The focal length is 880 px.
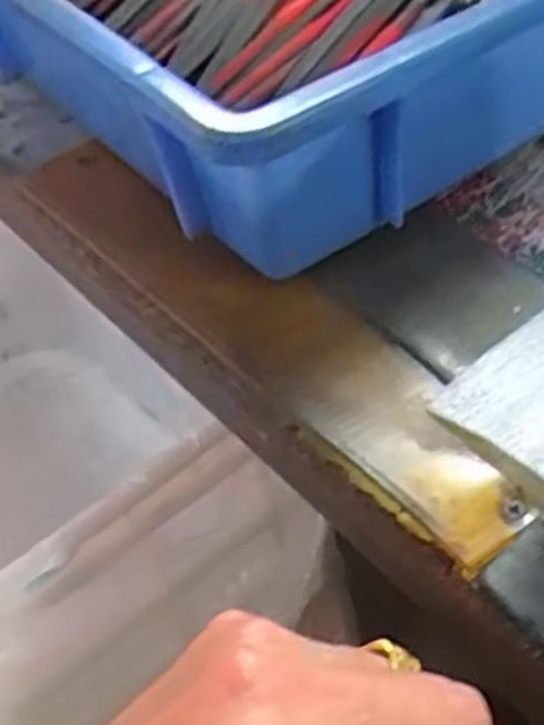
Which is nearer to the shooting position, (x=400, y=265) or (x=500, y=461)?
(x=500, y=461)

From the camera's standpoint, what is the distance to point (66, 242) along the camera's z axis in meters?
0.411

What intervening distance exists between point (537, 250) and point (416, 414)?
102mm

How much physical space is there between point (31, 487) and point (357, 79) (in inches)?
21.77

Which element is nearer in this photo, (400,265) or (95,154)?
(400,265)

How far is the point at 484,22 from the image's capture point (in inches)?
12.56

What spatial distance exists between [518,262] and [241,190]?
0.385 feet

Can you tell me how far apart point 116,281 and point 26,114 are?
137 millimetres

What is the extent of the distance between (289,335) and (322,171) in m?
0.061

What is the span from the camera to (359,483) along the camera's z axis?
0.291 metres

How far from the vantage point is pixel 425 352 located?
319 mm

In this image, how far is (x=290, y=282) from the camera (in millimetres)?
351

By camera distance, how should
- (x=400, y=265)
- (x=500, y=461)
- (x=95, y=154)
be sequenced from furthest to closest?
(x=95, y=154), (x=400, y=265), (x=500, y=461)

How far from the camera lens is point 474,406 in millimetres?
296

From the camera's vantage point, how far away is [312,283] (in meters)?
0.351

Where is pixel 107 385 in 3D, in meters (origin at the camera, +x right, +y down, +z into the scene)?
(-0.137, 0.023, 0.777)

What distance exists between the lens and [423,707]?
16.0cm

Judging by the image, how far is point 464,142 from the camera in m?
0.356

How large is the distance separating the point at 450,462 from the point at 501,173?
160mm

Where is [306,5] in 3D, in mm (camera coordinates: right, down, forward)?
(15, -129, 343)

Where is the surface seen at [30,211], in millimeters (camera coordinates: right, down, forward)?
(-106, -65, 425)

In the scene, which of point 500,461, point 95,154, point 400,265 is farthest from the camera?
point 95,154
